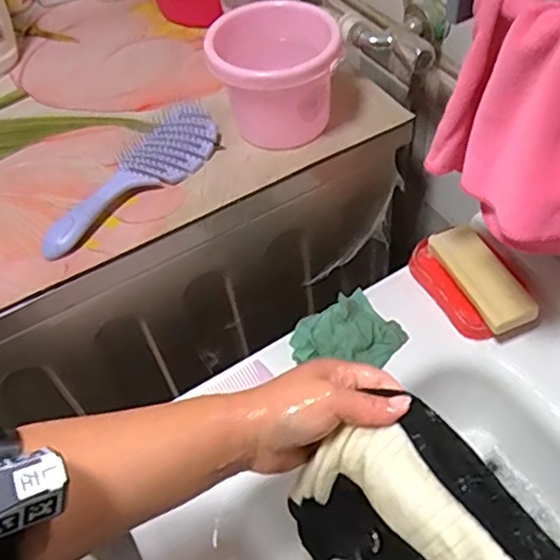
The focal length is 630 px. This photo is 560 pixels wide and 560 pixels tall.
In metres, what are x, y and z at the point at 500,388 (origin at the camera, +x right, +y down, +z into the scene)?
(0.224, 0.110, 0.634)

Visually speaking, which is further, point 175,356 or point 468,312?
point 175,356

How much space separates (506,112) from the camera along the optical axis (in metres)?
0.458

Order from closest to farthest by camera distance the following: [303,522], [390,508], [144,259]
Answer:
1. [390,508]
2. [303,522]
3. [144,259]

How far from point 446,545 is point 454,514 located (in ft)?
0.061

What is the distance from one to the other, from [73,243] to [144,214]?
2.88 inches

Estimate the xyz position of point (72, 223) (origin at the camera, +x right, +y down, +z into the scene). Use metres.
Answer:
(-0.195, -0.054, 0.601)

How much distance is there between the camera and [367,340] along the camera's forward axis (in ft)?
2.105

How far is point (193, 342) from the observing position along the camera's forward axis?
74.2cm

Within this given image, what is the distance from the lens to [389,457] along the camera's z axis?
40.5cm

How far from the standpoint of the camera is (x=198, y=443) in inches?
15.60

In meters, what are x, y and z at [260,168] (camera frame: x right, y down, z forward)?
(-0.020, -0.116, 0.646)

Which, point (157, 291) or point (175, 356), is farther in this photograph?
point (175, 356)

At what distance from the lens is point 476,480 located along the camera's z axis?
0.396m

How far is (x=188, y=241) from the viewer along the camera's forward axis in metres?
0.625

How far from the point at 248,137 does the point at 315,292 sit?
0.232 meters

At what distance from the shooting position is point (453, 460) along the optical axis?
400 millimetres

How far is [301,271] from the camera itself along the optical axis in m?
0.760

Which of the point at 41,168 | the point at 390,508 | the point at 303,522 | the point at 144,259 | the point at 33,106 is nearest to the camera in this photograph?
the point at 390,508

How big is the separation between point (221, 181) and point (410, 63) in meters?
0.227

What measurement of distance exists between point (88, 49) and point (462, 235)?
0.546m

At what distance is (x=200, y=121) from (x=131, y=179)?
98 mm

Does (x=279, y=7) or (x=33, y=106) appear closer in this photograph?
(x=279, y=7)
